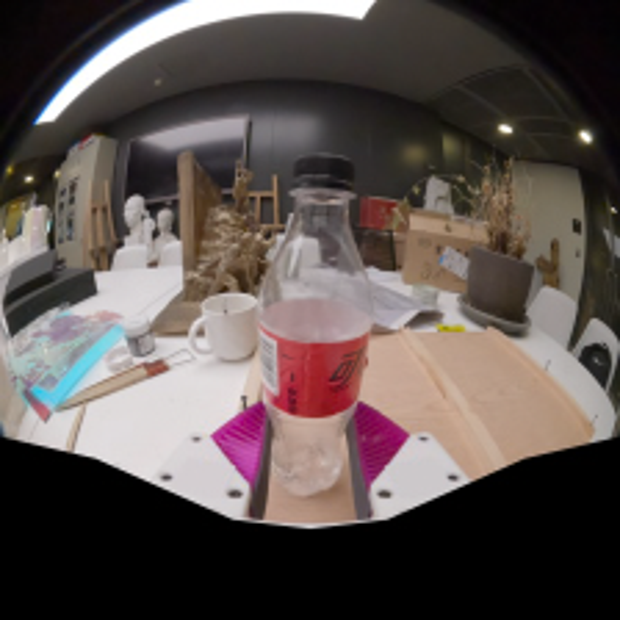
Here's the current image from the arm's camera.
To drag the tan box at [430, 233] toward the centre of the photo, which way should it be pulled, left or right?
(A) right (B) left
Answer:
(B)
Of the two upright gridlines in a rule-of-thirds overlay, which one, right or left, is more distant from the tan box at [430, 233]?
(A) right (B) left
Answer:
(B)
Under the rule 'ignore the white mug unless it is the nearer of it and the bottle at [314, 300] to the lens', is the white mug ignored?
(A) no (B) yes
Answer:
(B)
